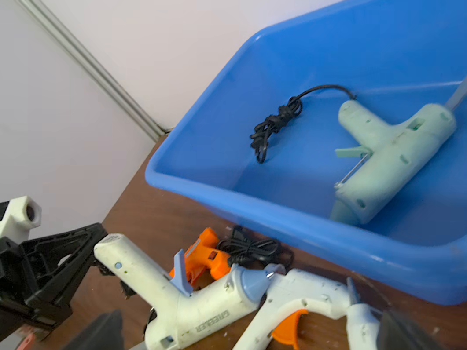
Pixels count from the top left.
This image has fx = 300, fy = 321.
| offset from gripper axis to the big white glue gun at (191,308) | 5.5 centimeters left, then 18.1 centimeters down. |
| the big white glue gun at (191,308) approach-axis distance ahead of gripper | 15.4 centimeters. |
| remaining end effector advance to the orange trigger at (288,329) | 12.4 centimeters. |
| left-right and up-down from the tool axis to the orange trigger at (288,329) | 4.2 centimeters right, then 16.9 centimeters down. |
